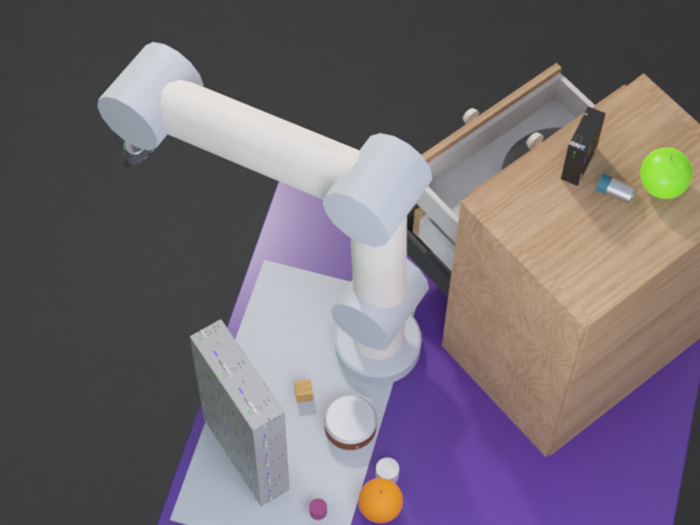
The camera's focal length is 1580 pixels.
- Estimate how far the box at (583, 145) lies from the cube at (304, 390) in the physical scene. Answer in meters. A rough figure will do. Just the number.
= 0.7
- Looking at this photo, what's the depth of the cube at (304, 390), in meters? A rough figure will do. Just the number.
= 2.6
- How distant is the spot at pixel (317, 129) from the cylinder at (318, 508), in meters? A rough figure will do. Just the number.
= 1.4
